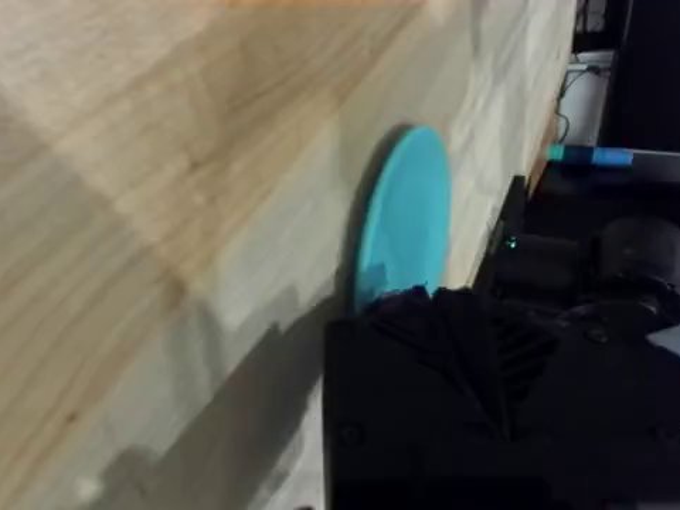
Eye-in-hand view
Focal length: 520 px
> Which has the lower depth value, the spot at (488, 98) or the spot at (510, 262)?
spot at (488, 98)
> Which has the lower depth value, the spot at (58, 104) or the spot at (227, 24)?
spot at (58, 104)
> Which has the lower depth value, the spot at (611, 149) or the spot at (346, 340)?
spot at (346, 340)
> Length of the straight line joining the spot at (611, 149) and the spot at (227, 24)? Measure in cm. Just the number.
215.1
